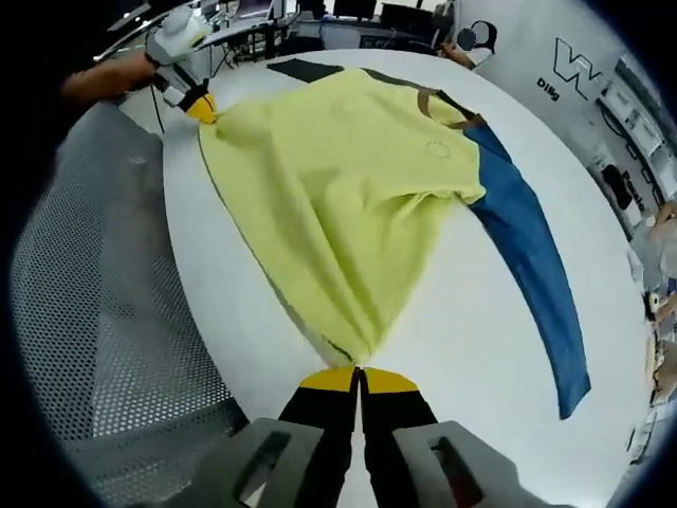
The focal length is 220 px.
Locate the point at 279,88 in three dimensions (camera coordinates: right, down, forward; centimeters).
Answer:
(-13.1, -31.5, 28.8)

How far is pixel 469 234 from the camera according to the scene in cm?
19.7

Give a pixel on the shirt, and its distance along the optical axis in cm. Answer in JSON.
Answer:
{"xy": [339, 180], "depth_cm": 19.5}

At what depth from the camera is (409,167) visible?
215 mm

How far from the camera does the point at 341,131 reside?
22.9cm

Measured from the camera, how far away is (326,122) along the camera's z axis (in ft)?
0.769

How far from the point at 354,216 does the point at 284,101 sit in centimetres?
22.6

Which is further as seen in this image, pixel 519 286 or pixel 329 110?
pixel 329 110

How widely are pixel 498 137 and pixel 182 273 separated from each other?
1.718 ft

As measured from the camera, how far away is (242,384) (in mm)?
124

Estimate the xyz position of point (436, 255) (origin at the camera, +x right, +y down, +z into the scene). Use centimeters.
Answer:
(7.1, -0.8, 18.2)

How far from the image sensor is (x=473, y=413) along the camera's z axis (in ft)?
0.430

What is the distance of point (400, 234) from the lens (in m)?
0.180

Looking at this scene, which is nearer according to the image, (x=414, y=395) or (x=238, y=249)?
(x=414, y=395)

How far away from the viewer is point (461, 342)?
6.09 inches

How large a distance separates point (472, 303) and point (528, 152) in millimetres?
411

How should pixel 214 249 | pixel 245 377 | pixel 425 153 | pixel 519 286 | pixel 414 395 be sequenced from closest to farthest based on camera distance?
pixel 414 395, pixel 245 377, pixel 214 249, pixel 519 286, pixel 425 153

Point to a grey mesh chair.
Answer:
(106, 319)

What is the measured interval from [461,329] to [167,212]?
0.301 metres

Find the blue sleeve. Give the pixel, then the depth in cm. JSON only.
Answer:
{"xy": [530, 265], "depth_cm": 19.1}
